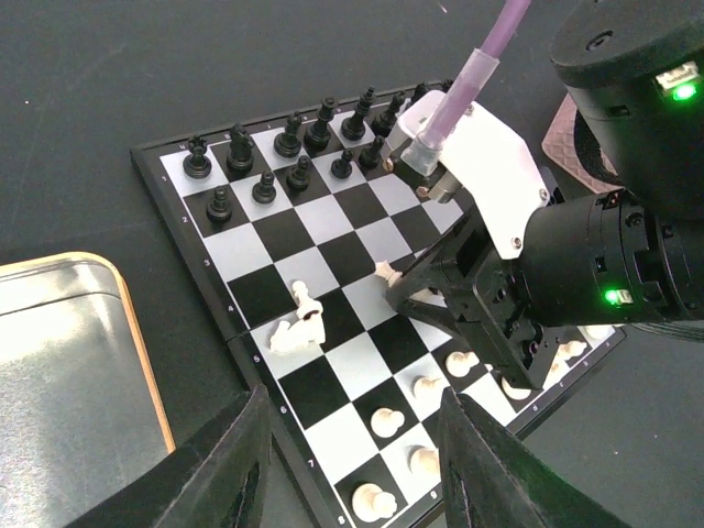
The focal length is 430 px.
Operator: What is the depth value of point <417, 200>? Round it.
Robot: around 33 cm
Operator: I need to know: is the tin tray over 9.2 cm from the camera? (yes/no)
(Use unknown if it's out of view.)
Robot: yes
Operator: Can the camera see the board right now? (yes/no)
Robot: yes
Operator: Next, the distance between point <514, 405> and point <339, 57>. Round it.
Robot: around 33 cm
